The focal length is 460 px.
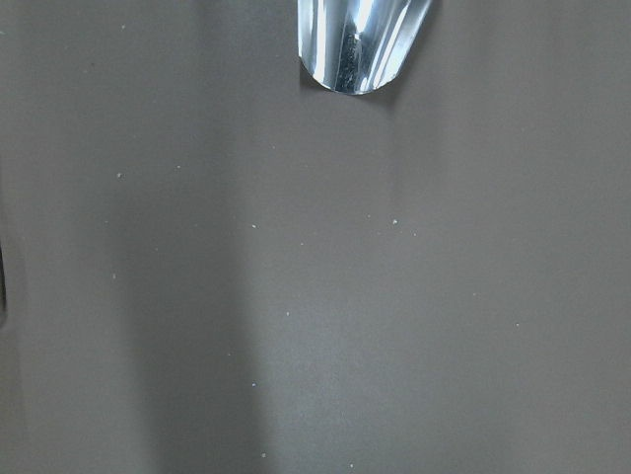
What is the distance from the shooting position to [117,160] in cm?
32.9

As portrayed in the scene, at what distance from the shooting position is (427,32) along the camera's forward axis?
325mm

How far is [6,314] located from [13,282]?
0.025 m

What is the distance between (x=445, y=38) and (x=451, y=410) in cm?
27.7

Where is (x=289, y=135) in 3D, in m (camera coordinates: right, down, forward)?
(-0.020, -0.072, 0.330)

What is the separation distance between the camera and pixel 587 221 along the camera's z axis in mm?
339

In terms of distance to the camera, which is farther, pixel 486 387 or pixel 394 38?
pixel 486 387

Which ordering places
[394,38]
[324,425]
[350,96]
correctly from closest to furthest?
[394,38] → [350,96] → [324,425]

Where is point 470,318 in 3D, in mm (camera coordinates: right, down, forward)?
(116, 63, 345)

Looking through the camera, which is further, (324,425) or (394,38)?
(324,425)

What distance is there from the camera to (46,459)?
34.7 centimetres

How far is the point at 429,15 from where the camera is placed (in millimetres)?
324

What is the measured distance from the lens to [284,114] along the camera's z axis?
0.328 meters

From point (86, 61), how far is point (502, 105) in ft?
0.983

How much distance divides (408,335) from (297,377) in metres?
0.090

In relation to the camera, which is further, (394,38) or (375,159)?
(375,159)

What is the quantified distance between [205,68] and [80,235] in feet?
0.497

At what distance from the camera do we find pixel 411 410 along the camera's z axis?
35.0cm

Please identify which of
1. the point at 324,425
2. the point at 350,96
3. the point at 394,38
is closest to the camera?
the point at 394,38

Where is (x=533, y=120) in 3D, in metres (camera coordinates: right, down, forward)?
(0.158, -0.083, 0.332)

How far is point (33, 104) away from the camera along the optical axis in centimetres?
32.4

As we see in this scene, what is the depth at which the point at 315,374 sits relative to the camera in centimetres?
34.6

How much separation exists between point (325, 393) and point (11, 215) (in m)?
0.266
